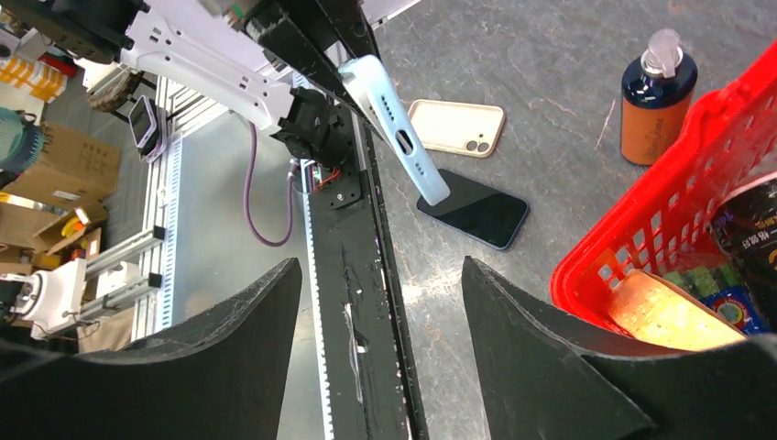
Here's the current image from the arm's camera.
(1) Where's the red basket at pixel (700, 183) relative to the claw, left or right?
Solution: Right.
(2) Is the pale blue phone case at pixel (367, 82) within a radius of 0.04m around the gripper fingertips?
Solution: no
(3) The red basket at pixel (700, 183): still ahead of the fingertips after they advance 0.065m in the direction they face?
Solution: yes
